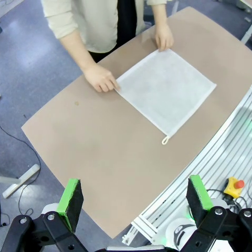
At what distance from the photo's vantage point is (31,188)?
1552mm

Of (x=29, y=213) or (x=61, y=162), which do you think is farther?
(x=29, y=213)

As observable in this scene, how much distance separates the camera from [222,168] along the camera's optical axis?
82.4cm

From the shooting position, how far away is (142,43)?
2.945 ft

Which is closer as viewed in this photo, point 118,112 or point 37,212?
point 118,112

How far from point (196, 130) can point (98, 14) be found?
2.150ft

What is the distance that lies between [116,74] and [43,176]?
4.118ft

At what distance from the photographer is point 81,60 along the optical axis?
28.23 inches

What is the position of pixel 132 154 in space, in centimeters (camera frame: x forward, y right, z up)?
(71.6, 2.3, -10.8)

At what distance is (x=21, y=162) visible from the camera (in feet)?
5.29

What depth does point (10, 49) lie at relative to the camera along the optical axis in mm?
2086

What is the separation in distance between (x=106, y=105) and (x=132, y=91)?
0.416ft

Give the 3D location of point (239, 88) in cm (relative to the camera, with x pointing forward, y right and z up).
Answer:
(80.9, 55.7, 19.0)

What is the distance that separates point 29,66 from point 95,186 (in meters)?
1.88

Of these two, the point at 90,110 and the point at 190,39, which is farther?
the point at 190,39

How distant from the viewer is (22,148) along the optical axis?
1.66 m

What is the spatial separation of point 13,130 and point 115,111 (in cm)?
145.8

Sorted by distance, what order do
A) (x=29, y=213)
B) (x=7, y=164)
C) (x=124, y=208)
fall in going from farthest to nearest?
(x=7, y=164)
(x=29, y=213)
(x=124, y=208)

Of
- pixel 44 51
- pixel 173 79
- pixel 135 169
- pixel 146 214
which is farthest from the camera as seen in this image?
pixel 44 51

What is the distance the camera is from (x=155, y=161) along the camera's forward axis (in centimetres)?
70.6

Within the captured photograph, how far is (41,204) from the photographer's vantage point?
1511mm

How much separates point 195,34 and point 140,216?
0.97 meters

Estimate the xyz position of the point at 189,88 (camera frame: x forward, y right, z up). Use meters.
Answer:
(0.806, 0.283, 0.168)
